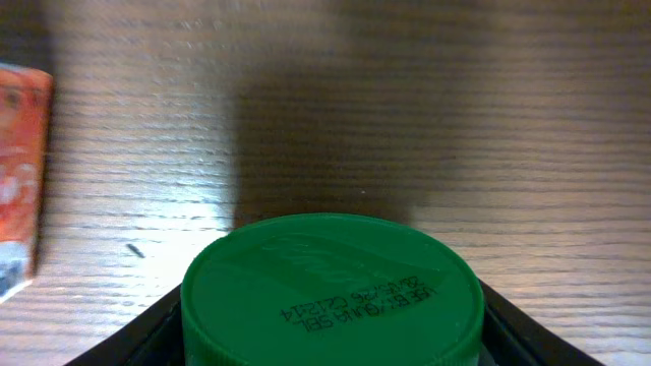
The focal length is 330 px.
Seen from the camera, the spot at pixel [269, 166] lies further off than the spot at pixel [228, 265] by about 3.8 centimetres.
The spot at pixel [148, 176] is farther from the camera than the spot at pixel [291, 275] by 3.9 centimetres.
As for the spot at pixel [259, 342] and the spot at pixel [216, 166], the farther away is the spot at pixel [216, 166].
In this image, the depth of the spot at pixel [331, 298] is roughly 6.6 centimetres.
